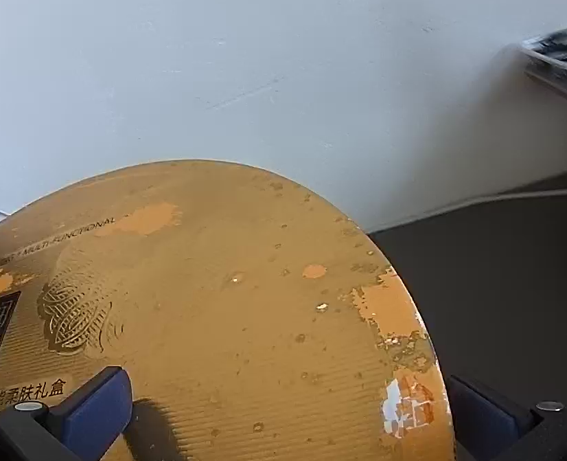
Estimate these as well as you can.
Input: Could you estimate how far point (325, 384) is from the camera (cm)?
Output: 11.7 centimeters
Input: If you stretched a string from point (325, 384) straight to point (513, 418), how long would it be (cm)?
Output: 4.5 centimeters
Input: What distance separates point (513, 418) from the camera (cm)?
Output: 9.1 centimeters
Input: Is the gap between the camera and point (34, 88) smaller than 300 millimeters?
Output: Nope
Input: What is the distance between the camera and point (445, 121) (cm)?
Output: 48.1 centimeters
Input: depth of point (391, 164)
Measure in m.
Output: 0.507 meters
